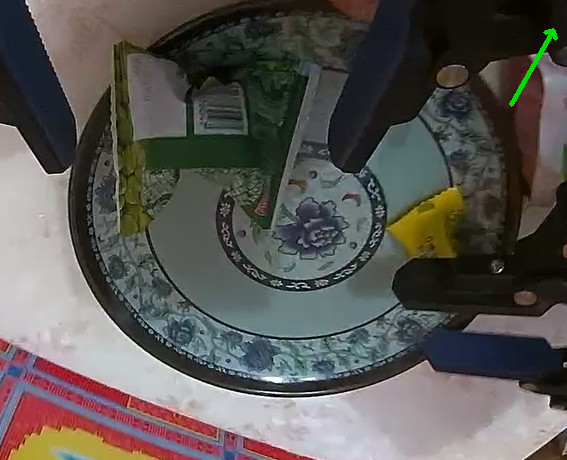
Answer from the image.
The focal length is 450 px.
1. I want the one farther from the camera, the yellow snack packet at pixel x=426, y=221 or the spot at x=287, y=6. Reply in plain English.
Farther: the yellow snack packet at pixel x=426, y=221
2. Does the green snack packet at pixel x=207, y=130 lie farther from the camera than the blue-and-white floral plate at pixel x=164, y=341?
no
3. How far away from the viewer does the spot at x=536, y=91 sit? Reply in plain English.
I'd say 0.128 m.
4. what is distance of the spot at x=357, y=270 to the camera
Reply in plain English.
Somewhere near 0.192 m.
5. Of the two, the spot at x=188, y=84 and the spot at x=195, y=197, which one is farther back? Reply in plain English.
The farther one is the spot at x=195, y=197.
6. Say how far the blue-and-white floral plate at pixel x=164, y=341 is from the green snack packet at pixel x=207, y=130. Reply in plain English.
0.117 m or so.
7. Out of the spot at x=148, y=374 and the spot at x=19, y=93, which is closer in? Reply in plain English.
The spot at x=19, y=93 is closest.
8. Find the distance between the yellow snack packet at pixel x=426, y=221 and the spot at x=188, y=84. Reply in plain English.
0.101 m
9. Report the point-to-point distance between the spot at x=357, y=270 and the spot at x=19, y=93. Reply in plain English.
Approximately 0.151 m.
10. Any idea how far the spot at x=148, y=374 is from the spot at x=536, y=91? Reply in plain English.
Straight line: 0.223 m.
